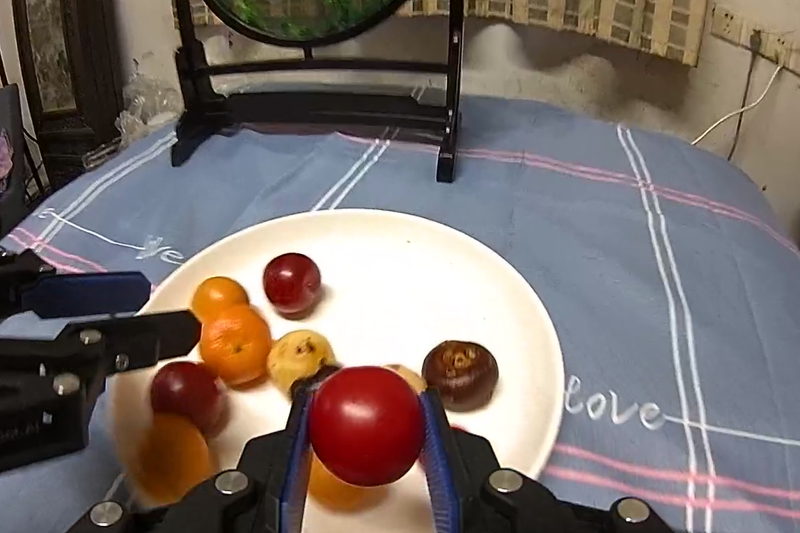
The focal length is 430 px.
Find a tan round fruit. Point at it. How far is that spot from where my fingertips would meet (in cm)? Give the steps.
Where the fingertips would meet: at (373, 410), depth ≈ 12.9 cm
Tan round fruit: at (299, 352), depth ≈ 21.6 cm
Forward = object depth - fingertip depth = 21.6 - 12.9 = 8.7 cm
Right of the fingertips ≈ -3.7 cm
Down from the fingertips ≈ -0.6 cm
Straight-line distance = √(forward² + right² + down²) = √(8.7² + (-3.7)² + (-0.6)²) = 9.5 cm
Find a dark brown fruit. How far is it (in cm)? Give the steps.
Pixel: (462, 371)
Opposite edges: (441, 343), (485, 403)
Span in the image = √((485 - 441)² + (403 - 343)²) = 74 px
Physical span ≈ 4.1 cm
Distance = focal length × physical span / span in the image = 430 × 4.1 / 74 = 23.8 cm
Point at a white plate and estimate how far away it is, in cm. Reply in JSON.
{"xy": [408, 282], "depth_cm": 29.6}
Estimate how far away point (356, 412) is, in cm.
10.1
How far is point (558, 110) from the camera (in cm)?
53.7
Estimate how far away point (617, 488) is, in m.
0.180
